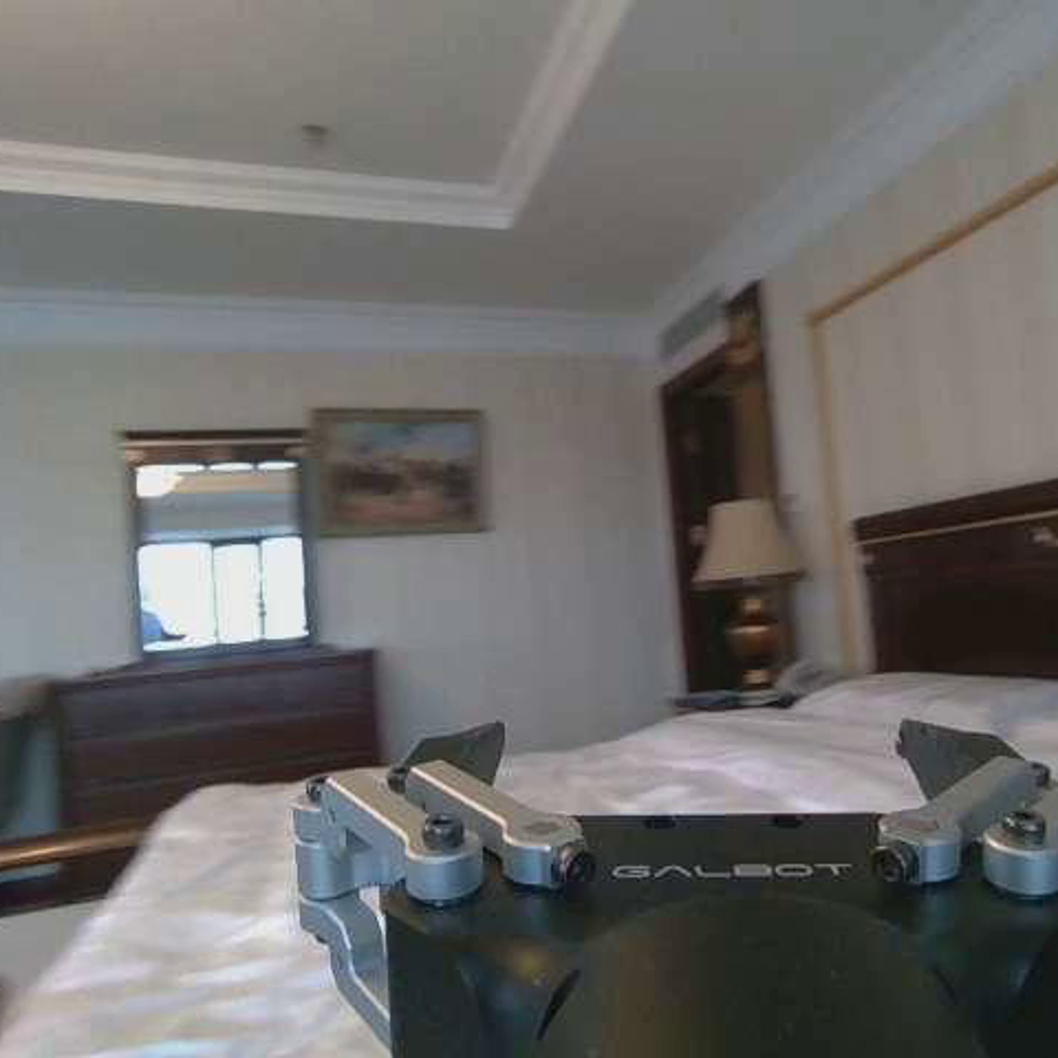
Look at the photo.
Q: From this vantage point, how far off is the painting located at x=397, y=472?
A: 7.0 feet
B: 13.5 feet
A: B
Q: The painting located at x=397, y=472 less wide than 1 foot?
A: Yes
B: No
A: B
